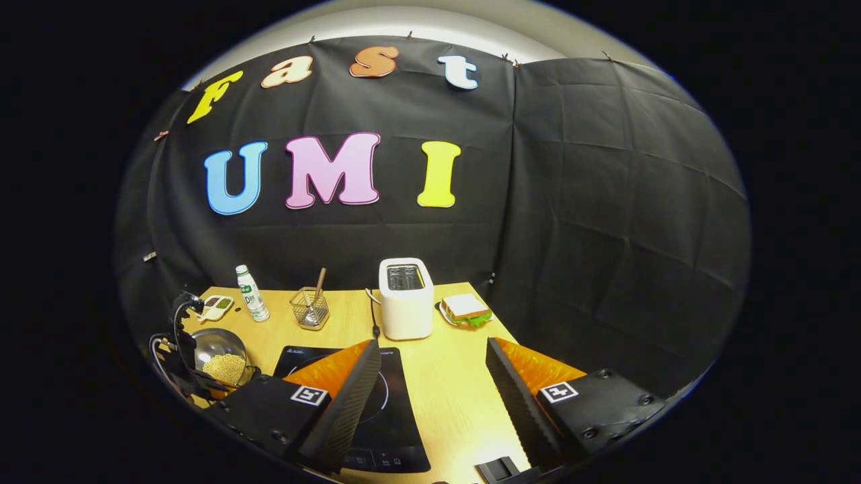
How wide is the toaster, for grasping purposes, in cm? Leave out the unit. 11.7
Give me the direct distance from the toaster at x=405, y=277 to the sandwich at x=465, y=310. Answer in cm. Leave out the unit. 19.0
